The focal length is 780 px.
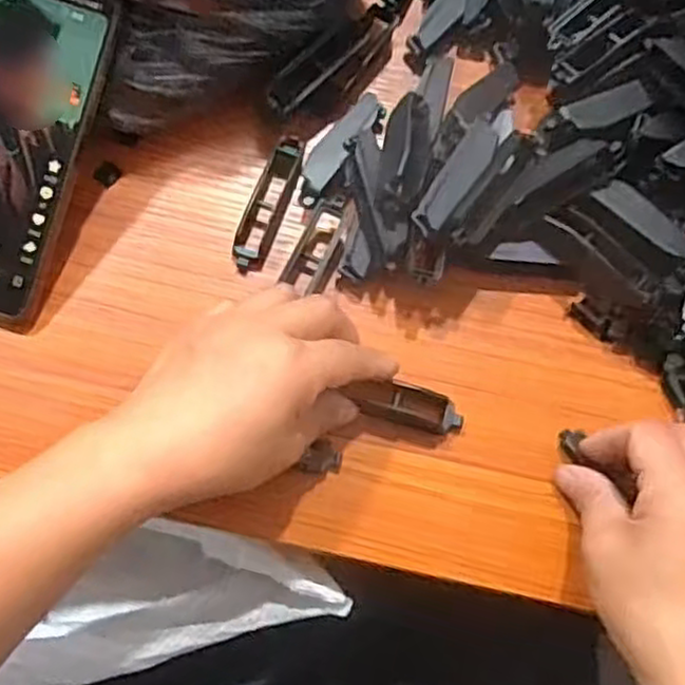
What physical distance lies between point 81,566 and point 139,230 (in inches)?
7.03

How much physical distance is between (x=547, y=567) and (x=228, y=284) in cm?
21.1

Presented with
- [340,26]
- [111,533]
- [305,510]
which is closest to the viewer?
[111,533]

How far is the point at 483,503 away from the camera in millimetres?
388

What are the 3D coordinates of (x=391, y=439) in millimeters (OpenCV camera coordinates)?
(24, 48, 392)

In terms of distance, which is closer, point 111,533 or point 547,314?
point 111,533

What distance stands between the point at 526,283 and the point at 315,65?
16.5cm

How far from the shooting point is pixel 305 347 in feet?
1.08

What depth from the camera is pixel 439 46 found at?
44.5cm

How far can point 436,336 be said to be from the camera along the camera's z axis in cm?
40.8

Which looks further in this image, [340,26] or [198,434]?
[340,26]

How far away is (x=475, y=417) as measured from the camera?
39.8cm

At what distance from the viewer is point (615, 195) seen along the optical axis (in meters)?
0.40

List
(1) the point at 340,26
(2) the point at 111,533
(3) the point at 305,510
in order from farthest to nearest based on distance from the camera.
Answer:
(1) the point at 340,26 > (3) the point at 305,510 > (2) the point at 111,533

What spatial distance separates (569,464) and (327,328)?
0.14m

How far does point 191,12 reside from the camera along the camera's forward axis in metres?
0.38

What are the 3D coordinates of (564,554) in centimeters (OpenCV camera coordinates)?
(10.5, 10.1, 38.1)

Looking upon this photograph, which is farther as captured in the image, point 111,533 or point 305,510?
point 305,510

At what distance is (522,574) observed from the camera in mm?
380

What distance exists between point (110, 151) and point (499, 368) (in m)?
0.24

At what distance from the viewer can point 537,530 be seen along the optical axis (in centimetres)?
38.4

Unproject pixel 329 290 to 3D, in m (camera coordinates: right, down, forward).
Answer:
(-0.007, -0.027, 0.407)

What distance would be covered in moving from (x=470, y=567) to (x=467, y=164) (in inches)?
7.70
